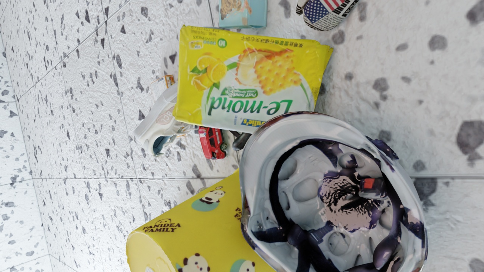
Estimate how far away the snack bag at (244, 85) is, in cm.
55.7
